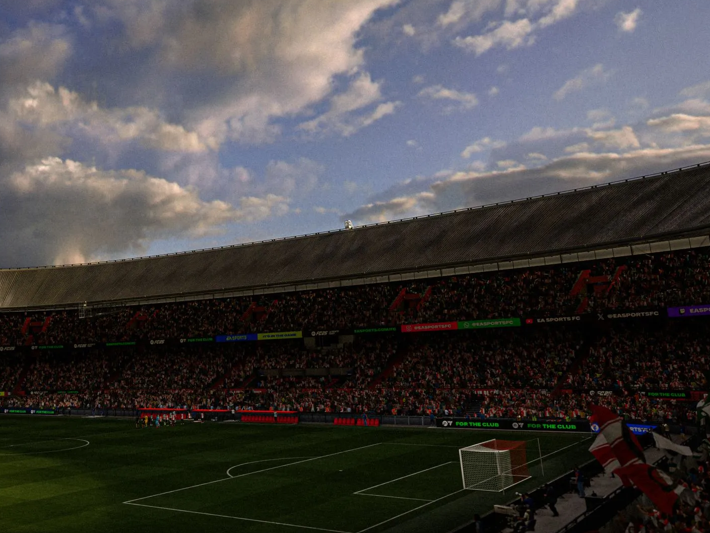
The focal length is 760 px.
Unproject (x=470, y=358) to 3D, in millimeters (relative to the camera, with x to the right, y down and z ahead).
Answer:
(6267, 5609, 53241)

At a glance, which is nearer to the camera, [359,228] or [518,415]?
[518,415]

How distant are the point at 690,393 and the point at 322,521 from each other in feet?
83.2

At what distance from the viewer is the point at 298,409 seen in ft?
162

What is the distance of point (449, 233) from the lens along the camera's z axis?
194 feet

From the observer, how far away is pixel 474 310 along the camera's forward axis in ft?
178

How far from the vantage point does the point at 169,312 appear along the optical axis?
66.0 meters

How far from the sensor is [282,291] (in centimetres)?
6117

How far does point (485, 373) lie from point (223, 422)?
1606 cm

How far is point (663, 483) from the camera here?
18.8 meters

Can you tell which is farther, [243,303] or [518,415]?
[243,303]

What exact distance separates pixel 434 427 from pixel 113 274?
39.2 m

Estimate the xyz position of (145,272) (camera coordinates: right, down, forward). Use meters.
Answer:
(-20.16, 0.72, 71.22)

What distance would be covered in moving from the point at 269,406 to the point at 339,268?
558 inches

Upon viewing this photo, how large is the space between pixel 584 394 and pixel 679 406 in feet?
16.2

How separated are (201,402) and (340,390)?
9816 millimetres

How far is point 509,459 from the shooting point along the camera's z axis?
2916 cm

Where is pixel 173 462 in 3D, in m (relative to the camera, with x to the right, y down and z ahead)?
(-8.08, 8.58, 33.32)

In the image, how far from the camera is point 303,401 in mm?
51184

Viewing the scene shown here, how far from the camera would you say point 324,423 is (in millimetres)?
47302
